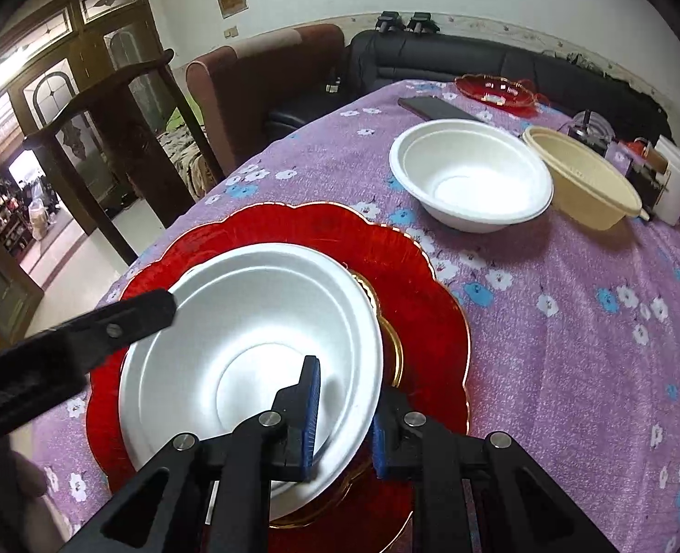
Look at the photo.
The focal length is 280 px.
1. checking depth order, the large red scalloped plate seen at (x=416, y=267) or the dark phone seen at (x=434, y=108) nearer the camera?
Going with the large red scalloped plate.
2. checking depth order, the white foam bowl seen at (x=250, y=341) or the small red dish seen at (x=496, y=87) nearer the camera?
Going with the white foam bowl.
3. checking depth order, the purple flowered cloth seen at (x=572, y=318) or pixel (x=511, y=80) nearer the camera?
Going with the purple flowered cloth seen at (x=572, y=318).
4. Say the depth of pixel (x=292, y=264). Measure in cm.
13.8 centimetres.
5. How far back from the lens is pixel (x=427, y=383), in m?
It's roughly 0.106 metres from the lens.
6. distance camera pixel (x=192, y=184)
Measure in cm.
It's roughly 142.5 centimetres from the lens.
